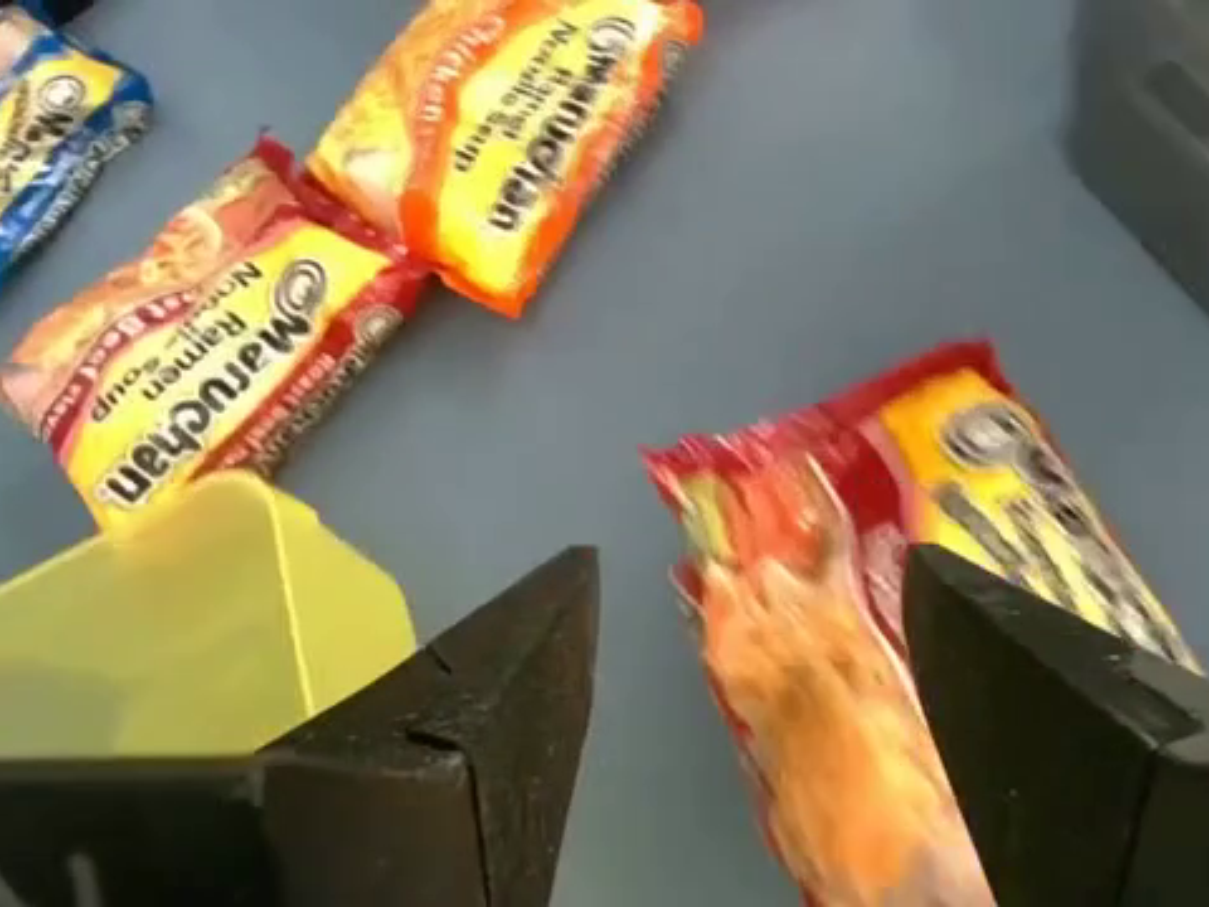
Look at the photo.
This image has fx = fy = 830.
[request] In a horizontally flipped print of this photo, which half, right or left, should you tell a friend to check for the red Maruchan noodle packet @ x=175, y=376?
[reply] Right
[request] Which way should the camera pan to push the yellow bin @ x=212, y=618 out of the frame as quickly as possible: right or left?
[reply] Right
